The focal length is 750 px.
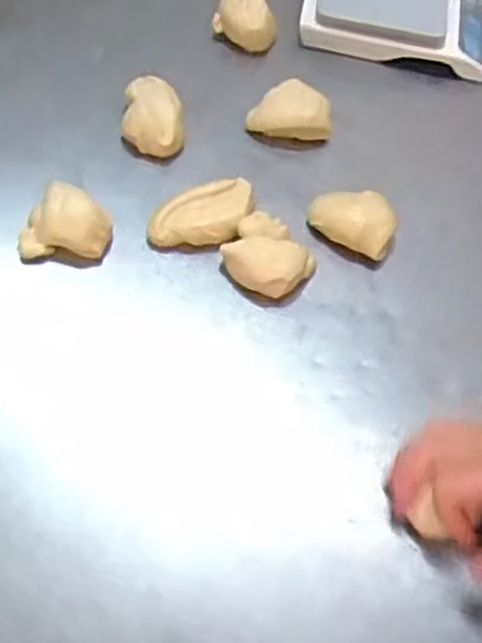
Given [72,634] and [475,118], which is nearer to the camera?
[72,634]

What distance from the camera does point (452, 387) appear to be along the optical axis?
1.849 ft

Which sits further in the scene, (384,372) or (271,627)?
(384,372)

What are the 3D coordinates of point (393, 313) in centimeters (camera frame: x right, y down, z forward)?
(11.8, -0.7, 58.4)

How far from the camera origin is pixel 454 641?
48.9 cm

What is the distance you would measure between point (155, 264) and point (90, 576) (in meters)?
0.23

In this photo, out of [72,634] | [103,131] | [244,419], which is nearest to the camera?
[72,634]

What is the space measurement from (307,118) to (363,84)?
8.8 centimetres

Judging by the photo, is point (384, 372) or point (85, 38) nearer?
point (384, 372)

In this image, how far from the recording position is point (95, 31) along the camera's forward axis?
684mm

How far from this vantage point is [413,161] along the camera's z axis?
64.8 centimetres

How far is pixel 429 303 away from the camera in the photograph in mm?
592

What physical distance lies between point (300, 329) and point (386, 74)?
0.29 metres

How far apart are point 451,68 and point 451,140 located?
3.39 inches

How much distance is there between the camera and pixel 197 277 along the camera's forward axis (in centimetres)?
58.6

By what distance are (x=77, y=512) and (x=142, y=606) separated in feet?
0.24

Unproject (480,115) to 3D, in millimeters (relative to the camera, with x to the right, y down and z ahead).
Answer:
(219, -189, 685)

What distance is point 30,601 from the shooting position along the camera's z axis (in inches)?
18.50

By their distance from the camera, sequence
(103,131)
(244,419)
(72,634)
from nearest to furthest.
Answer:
(72,634) → (244,419) → (103,131)

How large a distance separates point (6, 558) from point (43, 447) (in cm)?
7.3

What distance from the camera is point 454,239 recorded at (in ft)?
2.04

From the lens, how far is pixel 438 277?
60.4 centimetres

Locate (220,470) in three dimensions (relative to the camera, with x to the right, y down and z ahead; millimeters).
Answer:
(-14, 103, 527)
